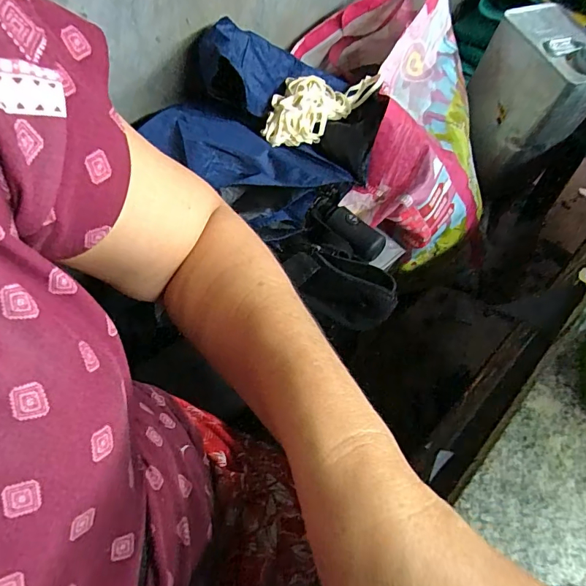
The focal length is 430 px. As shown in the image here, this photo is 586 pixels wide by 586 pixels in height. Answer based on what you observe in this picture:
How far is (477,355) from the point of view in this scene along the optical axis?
1136 millimetres

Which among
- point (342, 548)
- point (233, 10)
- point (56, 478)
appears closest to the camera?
point (342, 548)

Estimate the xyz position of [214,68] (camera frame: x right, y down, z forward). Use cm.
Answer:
(-8.0, -22.9, 43.4)

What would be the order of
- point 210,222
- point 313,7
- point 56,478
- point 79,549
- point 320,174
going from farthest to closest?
point 313,7
point 320,174
point 210,222
point 79,549
point 56,478

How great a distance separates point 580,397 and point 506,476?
0.263 ft

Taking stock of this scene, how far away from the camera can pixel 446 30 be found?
587 millimetres

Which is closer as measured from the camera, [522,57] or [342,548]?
[342,548]

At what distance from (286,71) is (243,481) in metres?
0.46

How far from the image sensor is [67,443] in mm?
178

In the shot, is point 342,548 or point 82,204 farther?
point 82,204

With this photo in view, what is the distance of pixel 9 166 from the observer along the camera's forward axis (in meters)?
0.15

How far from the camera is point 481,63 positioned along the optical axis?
655 mm

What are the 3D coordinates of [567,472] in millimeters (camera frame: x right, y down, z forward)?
(168, 110, 260)

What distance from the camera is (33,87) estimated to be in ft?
0.52

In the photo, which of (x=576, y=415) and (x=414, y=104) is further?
(x=414, y=104)

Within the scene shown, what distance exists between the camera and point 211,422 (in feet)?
1.45

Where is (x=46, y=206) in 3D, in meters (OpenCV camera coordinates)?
(-0.100, -0.035, 0.173)

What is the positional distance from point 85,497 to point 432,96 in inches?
21.82

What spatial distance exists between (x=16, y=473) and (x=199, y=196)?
173 millimetres

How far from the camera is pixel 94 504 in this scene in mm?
199

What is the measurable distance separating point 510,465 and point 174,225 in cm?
24.6

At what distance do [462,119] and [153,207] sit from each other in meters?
0.45

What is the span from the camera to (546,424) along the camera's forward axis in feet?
0.89
